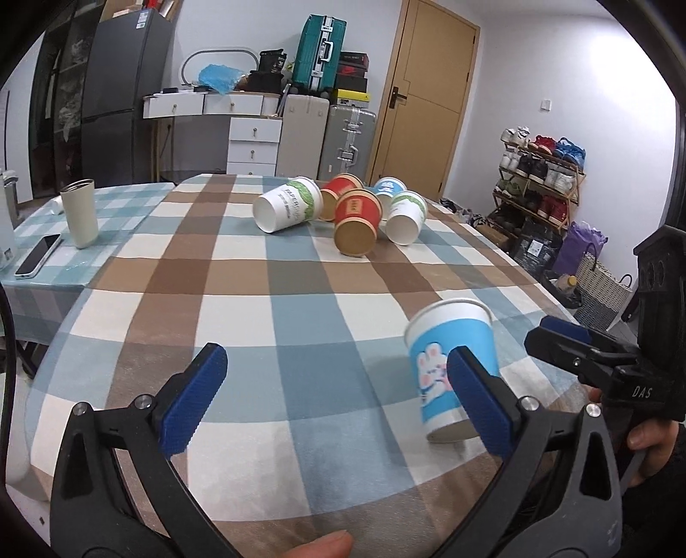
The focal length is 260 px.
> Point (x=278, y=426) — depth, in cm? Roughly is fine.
approx. 14 cm
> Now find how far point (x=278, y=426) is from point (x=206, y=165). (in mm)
approx. 2249 mm
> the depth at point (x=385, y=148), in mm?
approx. 2301 mm
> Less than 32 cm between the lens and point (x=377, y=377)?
yes
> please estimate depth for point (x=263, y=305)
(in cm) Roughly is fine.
approx. 23 cm
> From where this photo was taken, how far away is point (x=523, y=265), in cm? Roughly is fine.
approx. 132 cm
